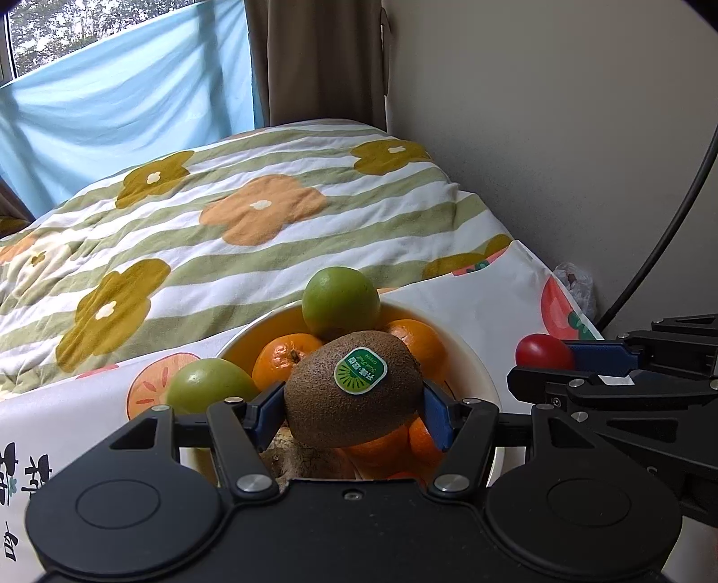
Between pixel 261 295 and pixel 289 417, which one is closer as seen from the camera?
pixel 289 417

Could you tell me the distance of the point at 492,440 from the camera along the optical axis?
0.079 meters

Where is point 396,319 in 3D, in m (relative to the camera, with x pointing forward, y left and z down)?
(0.244, -0.031, 0.006)

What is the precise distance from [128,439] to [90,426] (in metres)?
0.221

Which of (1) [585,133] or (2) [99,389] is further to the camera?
(1) [585,133]

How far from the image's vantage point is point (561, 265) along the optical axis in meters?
0.702

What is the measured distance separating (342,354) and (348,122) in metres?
1.214

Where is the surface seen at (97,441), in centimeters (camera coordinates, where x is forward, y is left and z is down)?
(20.2, 21.3, 10.9)

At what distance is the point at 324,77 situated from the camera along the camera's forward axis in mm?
1084

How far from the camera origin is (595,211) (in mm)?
575

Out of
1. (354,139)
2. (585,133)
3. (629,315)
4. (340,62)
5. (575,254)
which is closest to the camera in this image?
(585,133)

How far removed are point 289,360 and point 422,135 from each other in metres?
1.136

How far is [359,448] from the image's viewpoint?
0.583 ft

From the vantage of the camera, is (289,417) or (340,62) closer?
(289,417)

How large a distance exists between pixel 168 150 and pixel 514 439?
1538 mm

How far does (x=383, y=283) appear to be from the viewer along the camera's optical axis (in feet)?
1.817

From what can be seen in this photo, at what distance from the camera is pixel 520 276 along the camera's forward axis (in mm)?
295

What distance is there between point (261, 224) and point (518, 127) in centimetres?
67.5

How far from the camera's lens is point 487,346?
0.263m

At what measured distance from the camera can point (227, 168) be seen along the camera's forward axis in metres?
0.844

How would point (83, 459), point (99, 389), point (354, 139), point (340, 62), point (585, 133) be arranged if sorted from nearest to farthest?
point (83, 459) → point (99, 389) → point (585, 133) → point (354, 139) → point (340, 62)

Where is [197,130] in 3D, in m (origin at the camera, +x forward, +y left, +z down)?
(1.162, 0.661, -0.768)

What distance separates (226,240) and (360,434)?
1.990ft
